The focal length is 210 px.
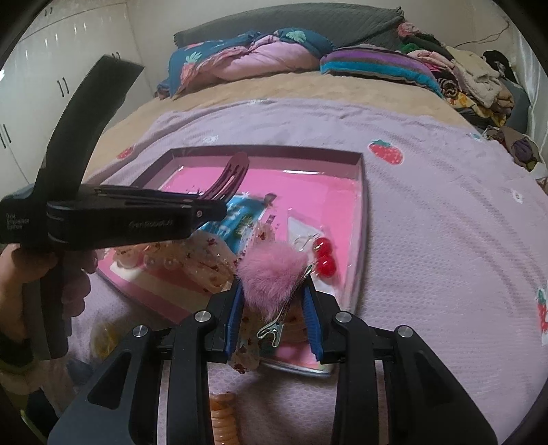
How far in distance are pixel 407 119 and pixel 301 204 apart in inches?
14.59

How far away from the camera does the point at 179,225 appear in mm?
107

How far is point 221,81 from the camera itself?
101.4 centimetres

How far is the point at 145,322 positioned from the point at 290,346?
13.3cm

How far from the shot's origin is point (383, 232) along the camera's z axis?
0.598 ft

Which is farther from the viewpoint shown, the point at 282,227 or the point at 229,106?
the point at 229,106

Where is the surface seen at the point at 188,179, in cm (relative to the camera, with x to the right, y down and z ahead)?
(-12.9, -7.0, 30.1)

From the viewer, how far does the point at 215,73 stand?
936 millimetres

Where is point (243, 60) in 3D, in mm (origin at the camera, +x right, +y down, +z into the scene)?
(-158, -893, 878)

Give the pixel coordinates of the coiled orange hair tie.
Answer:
[224,421]

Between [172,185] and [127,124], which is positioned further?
[127,124]

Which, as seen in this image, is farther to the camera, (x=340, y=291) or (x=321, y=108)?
(x=321, y=108)

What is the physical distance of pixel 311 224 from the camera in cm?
20.6

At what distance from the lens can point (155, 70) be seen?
1786mm

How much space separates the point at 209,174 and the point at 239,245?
0.152 m

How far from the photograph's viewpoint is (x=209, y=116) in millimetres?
466

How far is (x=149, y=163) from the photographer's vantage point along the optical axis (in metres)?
0.354

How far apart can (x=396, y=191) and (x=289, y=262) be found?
0.184 metres
